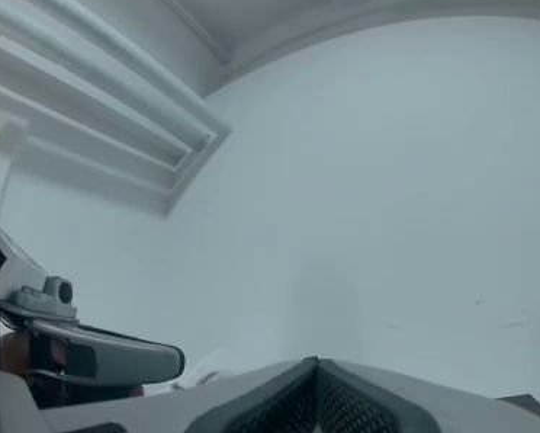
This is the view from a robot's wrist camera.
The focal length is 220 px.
Pixel (218,196) — depth? Report lengths in mm. Leave out the unit.
1224
I need to know which is nearer the camera, pixel (124,295) or pixel (437,362).
pixel (437,362)
How far does pixel (134,246) lie from the point of view of this shot? Report lengths in mm. Leave out the unit.
1286
